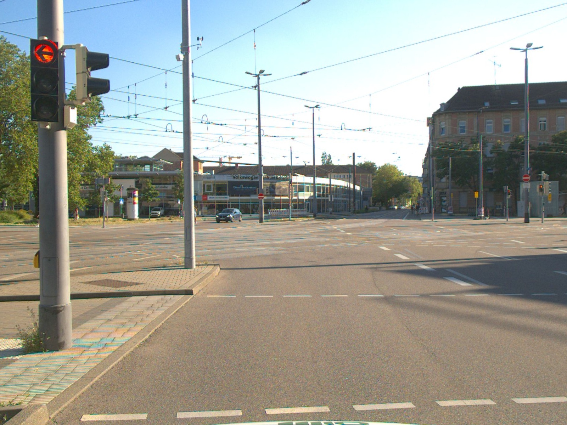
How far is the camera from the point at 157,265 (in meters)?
15.6

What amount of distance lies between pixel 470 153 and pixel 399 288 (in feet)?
237

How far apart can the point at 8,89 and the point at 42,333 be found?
66351 millimetres

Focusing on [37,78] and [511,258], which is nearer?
[37,78]

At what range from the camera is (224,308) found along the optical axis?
889cm

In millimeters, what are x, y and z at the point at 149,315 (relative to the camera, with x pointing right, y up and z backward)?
(-1937, -1416, -8339)

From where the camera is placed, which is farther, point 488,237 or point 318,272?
point 488,237

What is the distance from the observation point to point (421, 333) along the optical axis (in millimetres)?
7299

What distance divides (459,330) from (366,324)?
1224mm

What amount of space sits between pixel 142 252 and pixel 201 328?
13125mm

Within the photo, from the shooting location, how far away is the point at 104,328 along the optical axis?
290 inches

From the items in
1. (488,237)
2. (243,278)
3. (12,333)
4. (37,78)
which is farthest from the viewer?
(488,237)

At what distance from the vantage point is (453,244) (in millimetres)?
23461

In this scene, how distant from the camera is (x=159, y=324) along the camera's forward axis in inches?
296

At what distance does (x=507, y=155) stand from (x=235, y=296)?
7613 centimetres

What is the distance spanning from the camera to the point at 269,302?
9.65 meters

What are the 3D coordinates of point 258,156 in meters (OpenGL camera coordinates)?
(-2.39, 5.17, -54.97)

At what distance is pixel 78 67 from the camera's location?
6.18 meters

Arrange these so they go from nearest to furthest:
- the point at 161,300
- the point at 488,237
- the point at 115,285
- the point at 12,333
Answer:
the point at 12,333 < the point at 161,300 < the point at 115,285 < the point at 488,237

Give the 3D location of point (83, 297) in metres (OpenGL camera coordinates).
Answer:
(-3.44, -1.40, -9.91)

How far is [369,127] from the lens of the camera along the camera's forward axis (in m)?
31.4

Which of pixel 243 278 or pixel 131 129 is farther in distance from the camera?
pixel 131 129

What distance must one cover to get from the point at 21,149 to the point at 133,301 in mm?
67897
